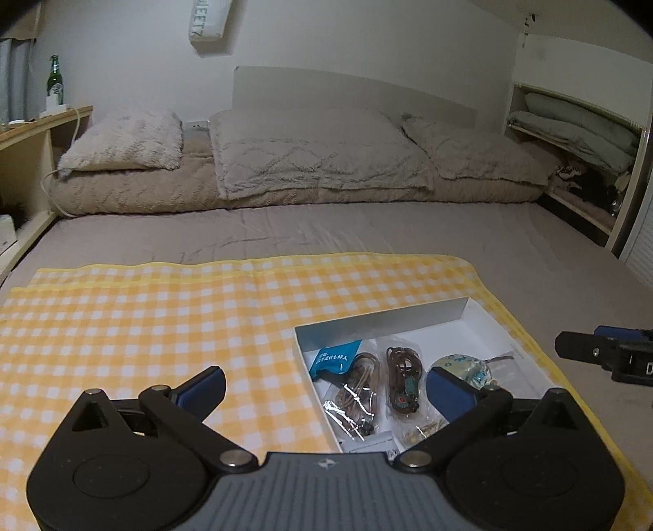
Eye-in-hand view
> Of the two, point 345,445 and point 108,253, which one is farther back?
point 108,253
> Does point 511,335 or point 463,424 sit farther from the camera?
point 511,335
> which one is more distant point 445,435 or point 373,433
point 373,433
> Depth estimate for point 520,391, please. Roughly is fine.
35 centimetres
